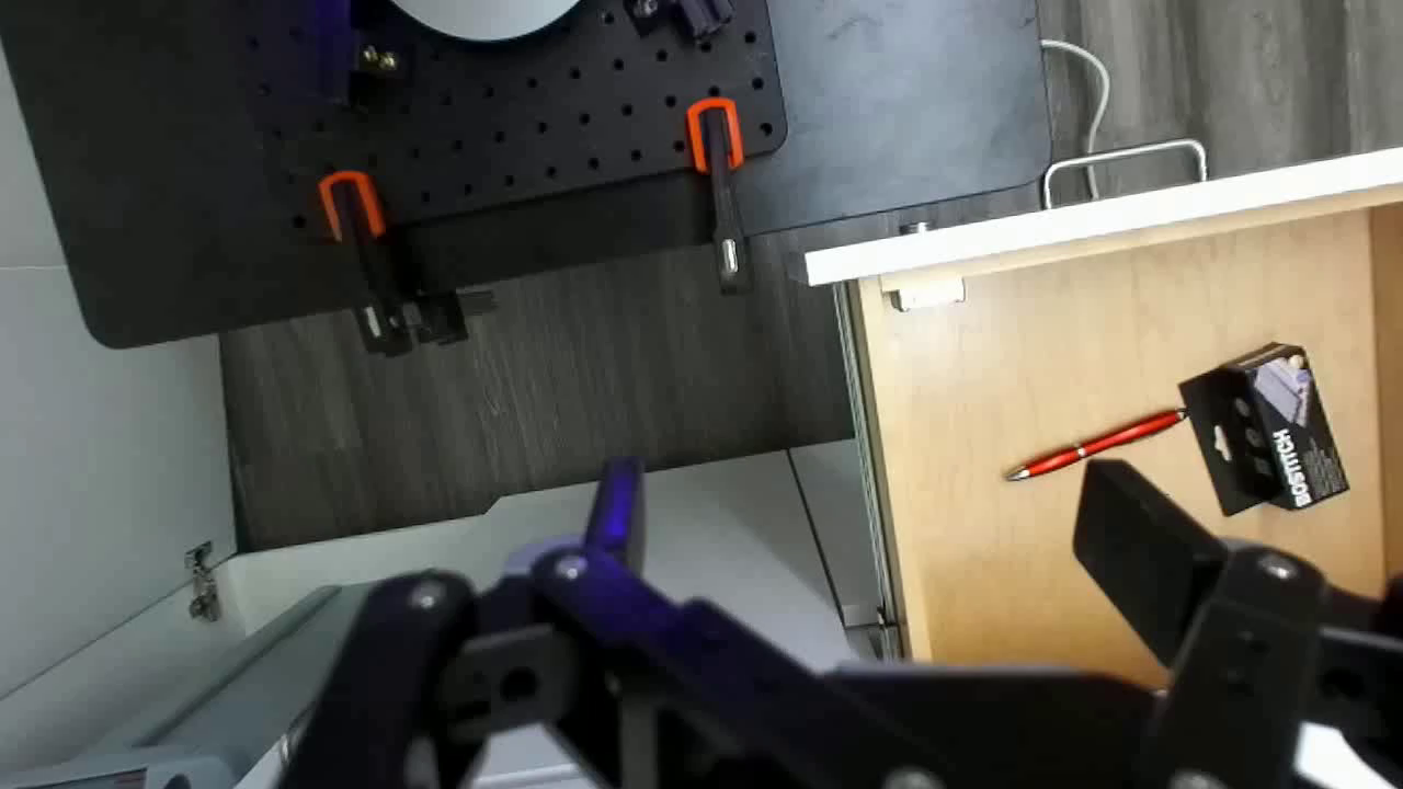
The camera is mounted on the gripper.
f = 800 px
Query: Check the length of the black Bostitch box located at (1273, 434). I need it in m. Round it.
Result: close to 0.11 m
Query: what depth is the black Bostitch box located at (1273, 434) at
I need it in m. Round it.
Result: Estimated at 0.54 m.
